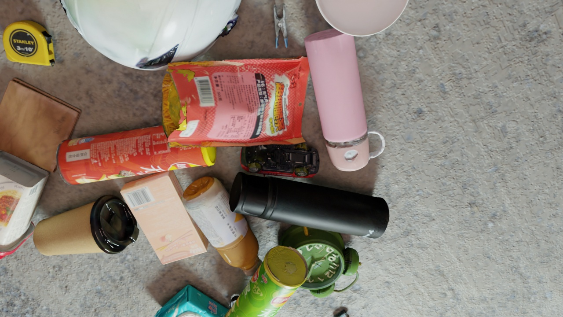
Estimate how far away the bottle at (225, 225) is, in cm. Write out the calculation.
Edge pixels: (193, 181), (255, 270)
True size across the line of sight ≈ 17.6 cm
Size in the image = √((255 − 193)² + (270 − 181)²) = 108 px
Focal length ≈ 400 px
Depth = focal length × true size / size in the image = 400 × 17.6 / 108 = 65.2 cm
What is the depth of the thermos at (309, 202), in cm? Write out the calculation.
Edge pixels: (230, 190), (389, 220)
True size across the line of sight ≈ 25.2 cm
Size in the image = √((389 − 230)² + (220 − 190)²) = 162 px
Depth = focal length × true size / size in the image = 400 × 25.2 / 162 = 62.2 cm
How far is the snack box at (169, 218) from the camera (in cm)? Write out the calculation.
Edge pixels: (145, 177), (184, 258)
True size across the line of sight ≈ 15.0 cm
Size in the image = √((184 − 145)² + (258 − 177)²) = 90 px
Depth = focal length × true size / size in the image = 400 × 15.0 / 90 = 66.7 cm
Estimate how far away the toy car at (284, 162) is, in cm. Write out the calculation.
Edge pixels: (240, 160), (319, 160)
True size across the line of sight ≈ 12.1 cm
Size in the image = 319 − 240 = 79 px
Depth = focal length × true size / size in the image = 400 × 12.1 / 79 = 61.3 cm
